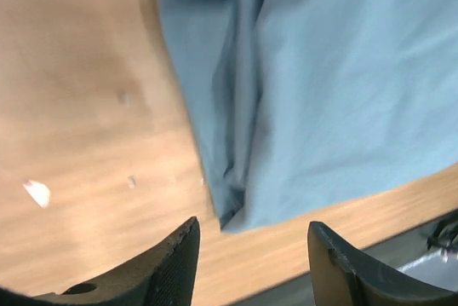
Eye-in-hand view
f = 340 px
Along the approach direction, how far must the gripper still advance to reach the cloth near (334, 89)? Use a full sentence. Looking down the gripper's axis, the fingertips are behind the cloth near (334, 89) by 8.5cm.
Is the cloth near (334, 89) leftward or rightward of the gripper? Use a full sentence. To bring the tool in line with the cloth near (334, 89), nudge it right.
